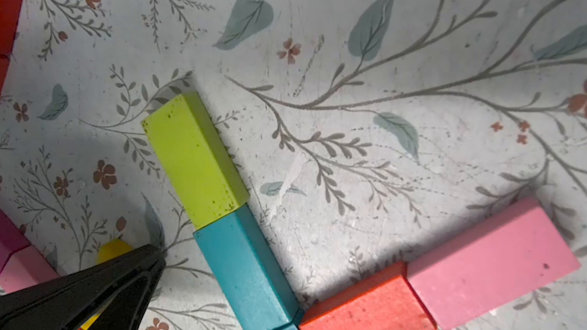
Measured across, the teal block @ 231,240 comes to 3.2 centimetres.
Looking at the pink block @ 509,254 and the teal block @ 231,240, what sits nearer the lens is the pink block.
